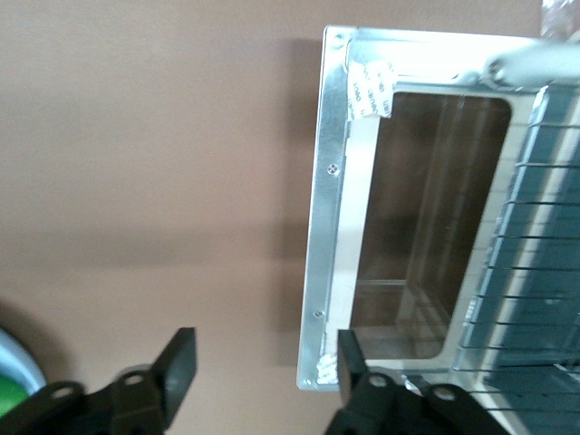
I want to know how far the surface at 436,362 is from the surface at 299,199. In cm, please. No need to be exact. Use a full sentence.
Answer: The straight-line distance between the surface at 436,362 and the surface at 299,199 is 19 centimeters.
If you measured straight from the surface at 236,117 to the surface at 118,39 with a ruler, what would you get? In cm, please. No need to be exact. Use a full sentence.
Answer: The vector from the surface at 236,117 to the surface at 118,39 has a length of 9 centimeters.
Distance from camera to the surface at 359,175: does it exceed 10 centimeters?
Answer: yep
Compute the depth of the surface at 299,199 in camera coordinates. In cm, please. No need to be exact. Use a full sentence.
Answer: From the lens, the surface at 299,199 is about 28 centimeters away.
does the surface at 118,39 exceed 17 centimeters in distance from the camera
Answer: yep
Can you tell how far the surface at 236,117 is from the camera? In cm, please. No need to be exact. Use a full sentence.
Answer: The camera is separated from the surface at 236,117 by 25 centimeters.
how far is the surface at 410,346 from the surface at 395,418 in real life
In cm, please. No need to be exact. Use a full sentence.
Answer: As the crow flies, the surface at 395,418 to the surface at 410,346 is 27 centimeters.
